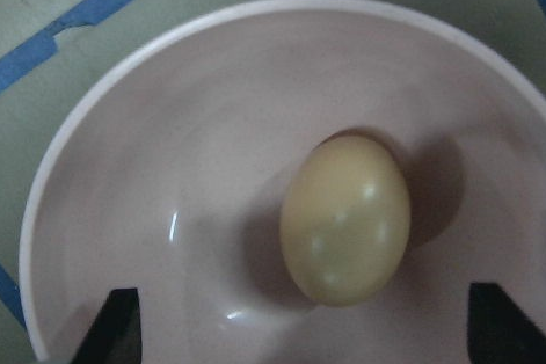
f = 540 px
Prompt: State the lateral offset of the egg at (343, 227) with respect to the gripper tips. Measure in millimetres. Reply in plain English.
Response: Lining my fingers up with the egg at (343, 227) takes a sideways move of 14 mm right.

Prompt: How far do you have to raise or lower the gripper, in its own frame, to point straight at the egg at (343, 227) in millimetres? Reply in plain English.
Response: In the wrist view, the vertical jog that puts the tool tip in line with the egg at (343, 227) is 18 mm up.

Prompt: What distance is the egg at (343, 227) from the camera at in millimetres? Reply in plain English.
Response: From the look of it, the egg at (343, 227) is 170 mm from the camera.

